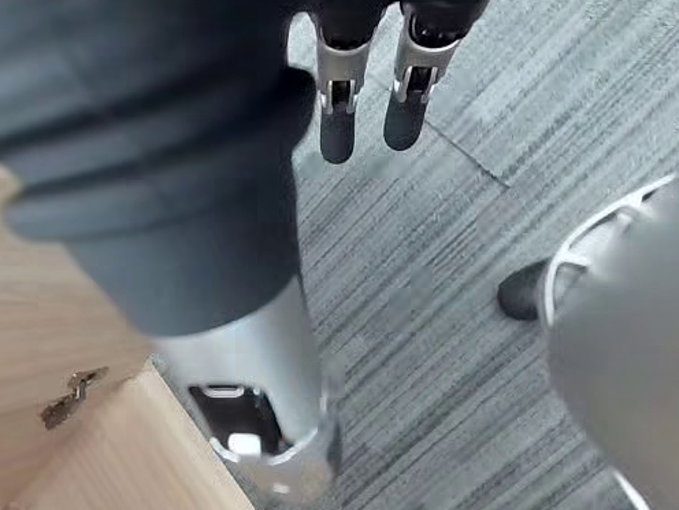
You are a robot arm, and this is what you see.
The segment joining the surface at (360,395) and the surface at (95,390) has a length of 39 cm.
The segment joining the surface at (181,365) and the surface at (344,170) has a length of 55 cm.
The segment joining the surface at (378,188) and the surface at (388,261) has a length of 11 cm.
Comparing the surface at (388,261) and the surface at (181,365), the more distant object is the surface at (388,261).
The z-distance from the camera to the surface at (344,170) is 64 cm.
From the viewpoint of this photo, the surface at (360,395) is 61 cm away.
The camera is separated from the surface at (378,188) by 62 cm.
